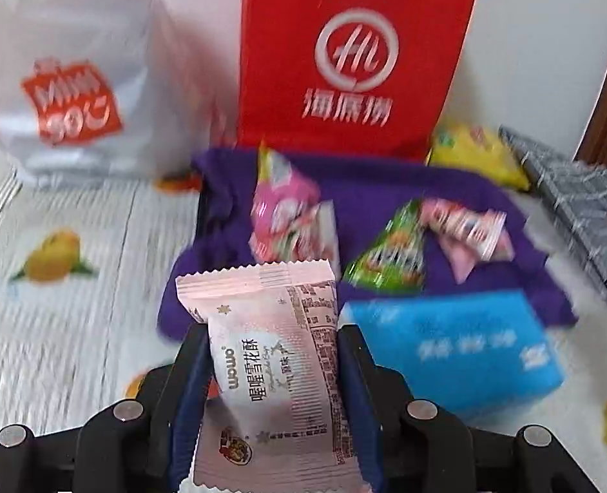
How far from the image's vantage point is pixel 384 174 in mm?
439

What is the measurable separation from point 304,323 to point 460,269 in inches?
11.27

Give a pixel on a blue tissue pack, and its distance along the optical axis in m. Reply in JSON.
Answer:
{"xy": [461, 347], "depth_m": 0.232}

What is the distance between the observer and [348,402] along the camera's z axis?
101 mm

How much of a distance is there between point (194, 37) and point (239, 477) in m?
0.477

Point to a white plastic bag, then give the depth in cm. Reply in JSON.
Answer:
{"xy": [55, 44], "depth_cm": 24.7}

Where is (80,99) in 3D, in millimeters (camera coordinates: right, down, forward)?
(-205, -136, 308)

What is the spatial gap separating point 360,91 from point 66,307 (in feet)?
1.133

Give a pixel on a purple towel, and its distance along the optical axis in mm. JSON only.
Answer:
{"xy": [377, 187], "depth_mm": 442}

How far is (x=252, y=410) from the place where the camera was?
4.05 inches

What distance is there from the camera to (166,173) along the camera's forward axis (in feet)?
1.312

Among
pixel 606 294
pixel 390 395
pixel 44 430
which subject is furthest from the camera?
pixel 606 294

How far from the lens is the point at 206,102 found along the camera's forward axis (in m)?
0.404

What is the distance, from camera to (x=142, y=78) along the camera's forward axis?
0.305 meters

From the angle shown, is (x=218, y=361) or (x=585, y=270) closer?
(x=218, y=361)

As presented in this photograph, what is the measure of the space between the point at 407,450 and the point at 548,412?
11.16 inches

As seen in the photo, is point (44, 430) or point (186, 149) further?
point (186, 149)

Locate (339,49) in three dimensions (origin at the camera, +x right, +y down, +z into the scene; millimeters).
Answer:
(38, -193, 354)

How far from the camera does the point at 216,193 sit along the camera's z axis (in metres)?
0.365

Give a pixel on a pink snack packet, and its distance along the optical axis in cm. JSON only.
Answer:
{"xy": [273, 367], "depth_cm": 10.7}

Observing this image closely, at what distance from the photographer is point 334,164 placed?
42.5 centimetres

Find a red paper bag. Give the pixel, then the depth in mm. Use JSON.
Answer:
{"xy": [355, 44], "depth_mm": 352}

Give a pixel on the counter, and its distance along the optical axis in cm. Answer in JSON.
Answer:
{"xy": [55, 335], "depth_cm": 25.2}
